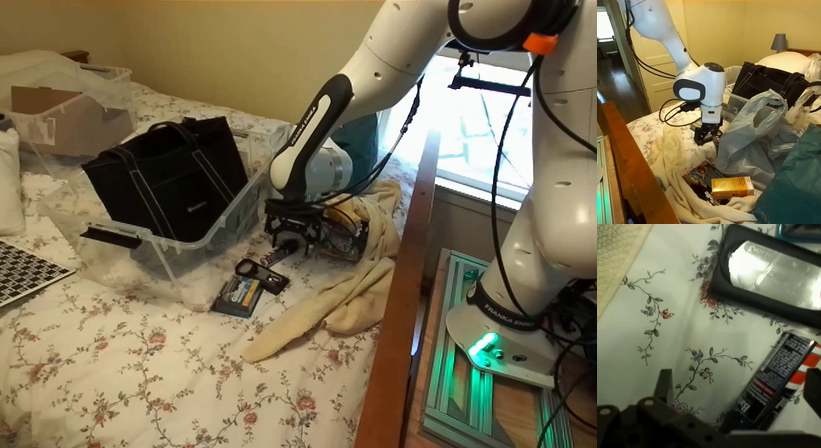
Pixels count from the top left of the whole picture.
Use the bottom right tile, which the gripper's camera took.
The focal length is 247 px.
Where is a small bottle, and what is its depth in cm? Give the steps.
Position in the image: (774, 375)
Opposite edges: (753, 375), (787, 399)
Apparent size = √((787 - 753)² + (399 - 375)²) = 42 px
Real size ≈ 3.4 cm
Depth = focal length · real size / apparent size = 247 · 3.4 / 42 = 20.0 cm
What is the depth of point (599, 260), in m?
0.183
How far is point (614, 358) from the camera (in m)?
0.208
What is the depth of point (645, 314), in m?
0.203
